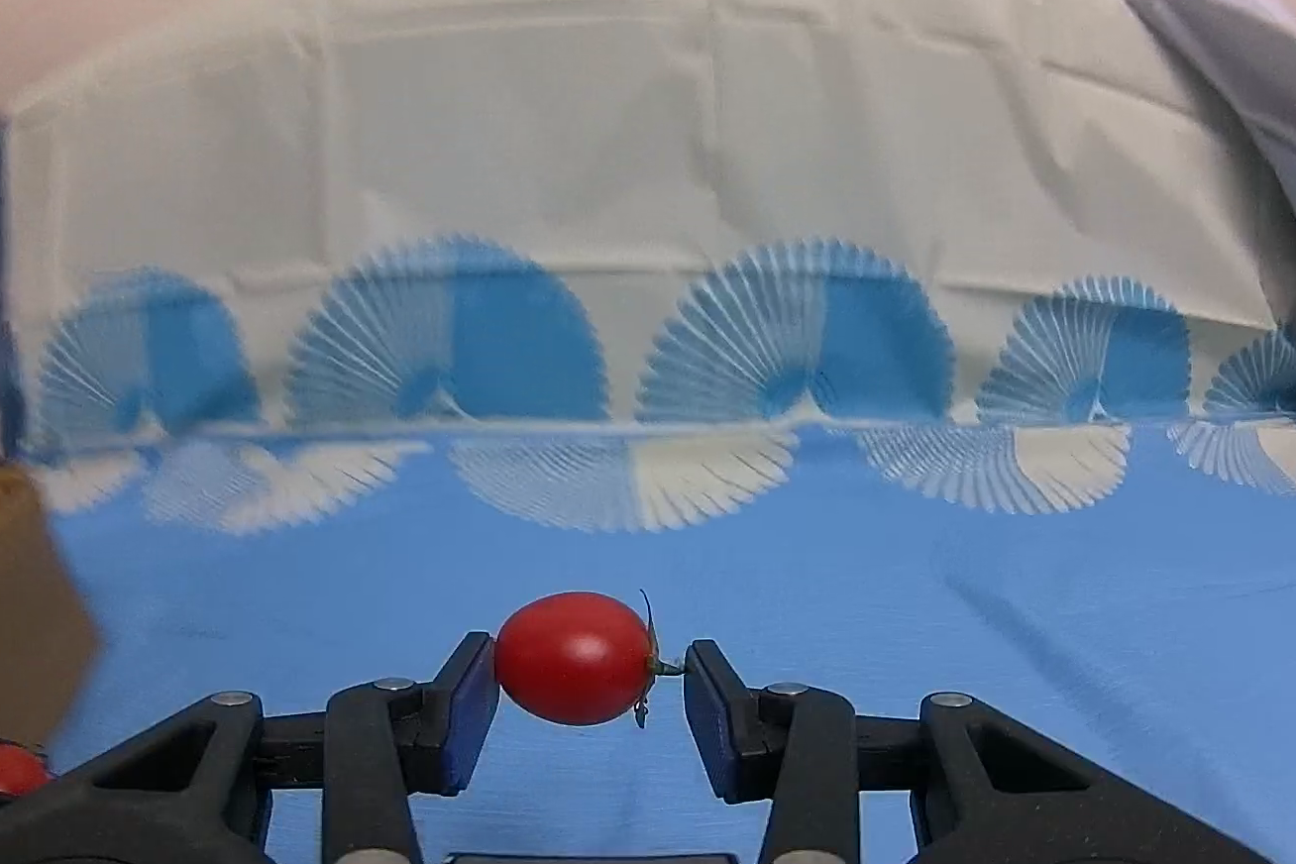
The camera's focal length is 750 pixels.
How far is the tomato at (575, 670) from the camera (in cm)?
14.7
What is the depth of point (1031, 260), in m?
0.544
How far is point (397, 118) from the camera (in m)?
0.542
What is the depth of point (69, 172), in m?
0.552
